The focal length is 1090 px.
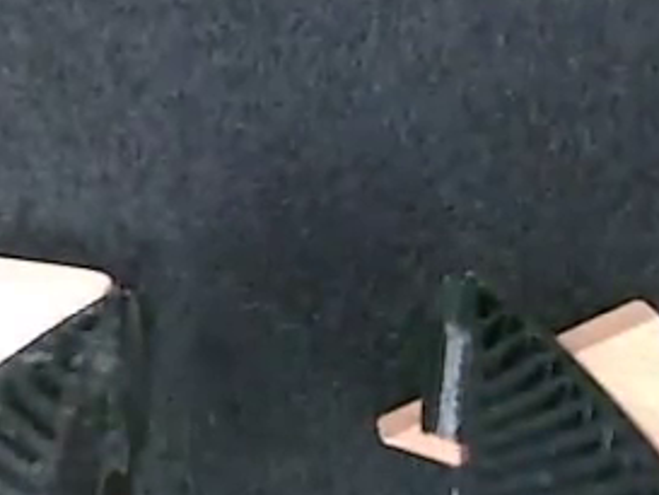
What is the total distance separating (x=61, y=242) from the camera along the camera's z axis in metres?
0.131

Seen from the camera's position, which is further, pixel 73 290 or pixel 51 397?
pixel 73 290

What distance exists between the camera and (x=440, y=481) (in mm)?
141

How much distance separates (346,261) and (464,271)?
14 millimetres

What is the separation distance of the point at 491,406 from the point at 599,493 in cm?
1.4

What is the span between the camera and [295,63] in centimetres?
13.0

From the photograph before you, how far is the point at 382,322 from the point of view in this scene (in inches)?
5.36

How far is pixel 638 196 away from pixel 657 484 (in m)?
0.044

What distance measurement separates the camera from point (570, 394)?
0.113m

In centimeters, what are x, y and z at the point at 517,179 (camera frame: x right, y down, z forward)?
(2.3, -0.8, 13.4)

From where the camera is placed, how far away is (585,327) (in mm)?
138

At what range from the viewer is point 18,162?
0.424 ft

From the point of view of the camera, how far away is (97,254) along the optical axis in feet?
0.433

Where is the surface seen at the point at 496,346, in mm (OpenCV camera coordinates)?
(18, 11, 120)

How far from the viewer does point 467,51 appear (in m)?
0.131

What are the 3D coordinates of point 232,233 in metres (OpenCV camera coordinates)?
(-0.012, -0.002, 0.133)

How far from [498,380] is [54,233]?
5.5 cm

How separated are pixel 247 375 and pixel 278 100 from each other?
0.034 m

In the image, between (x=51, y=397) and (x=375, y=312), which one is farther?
(x=375, y=312)
